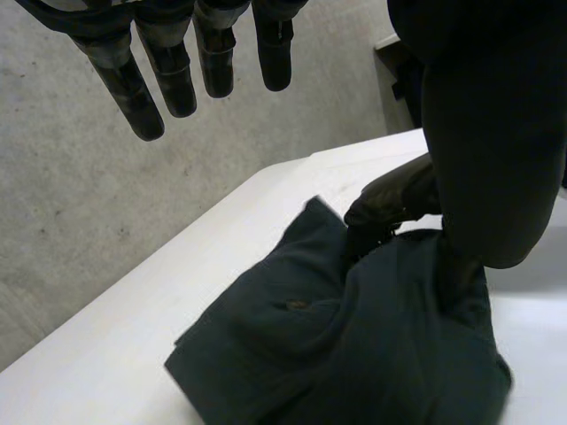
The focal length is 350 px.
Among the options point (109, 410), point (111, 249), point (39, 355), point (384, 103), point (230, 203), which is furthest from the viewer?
point (384, 103)

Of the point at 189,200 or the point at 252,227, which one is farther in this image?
the point at 189,200

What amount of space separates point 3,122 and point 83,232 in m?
0.217

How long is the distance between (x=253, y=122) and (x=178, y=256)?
499 mm

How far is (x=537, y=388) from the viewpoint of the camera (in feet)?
0.680

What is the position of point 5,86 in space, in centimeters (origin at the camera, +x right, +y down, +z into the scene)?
(-45.9, -21.3, 56.8)

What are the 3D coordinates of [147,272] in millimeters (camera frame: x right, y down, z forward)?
(-256, 106, 648)

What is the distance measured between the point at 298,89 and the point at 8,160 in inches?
33.06

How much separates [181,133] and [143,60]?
6.68 inches

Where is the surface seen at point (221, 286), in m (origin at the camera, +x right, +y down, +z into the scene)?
(-0.085, 0.095, 0.466)

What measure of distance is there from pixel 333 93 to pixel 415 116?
77.9 cm

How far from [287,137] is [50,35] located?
64.7 centimetres

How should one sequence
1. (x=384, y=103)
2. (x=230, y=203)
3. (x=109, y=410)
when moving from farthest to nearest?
1. (x=384, y=103)
2. (x=230, y=203)
3. (x=109, y=410)

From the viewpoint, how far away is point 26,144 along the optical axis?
58.4 centimetres

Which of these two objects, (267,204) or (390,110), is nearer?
(267,204)

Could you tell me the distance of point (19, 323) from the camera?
0.562m

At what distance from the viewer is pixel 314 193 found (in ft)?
2.057

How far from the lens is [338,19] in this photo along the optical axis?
1379 millimetres

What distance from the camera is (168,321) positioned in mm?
444

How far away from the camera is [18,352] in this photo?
557mm

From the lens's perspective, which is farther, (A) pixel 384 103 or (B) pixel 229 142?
(A) pixel 384 103

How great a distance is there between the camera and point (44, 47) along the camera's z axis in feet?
2.012

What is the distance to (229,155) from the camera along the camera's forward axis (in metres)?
0.917
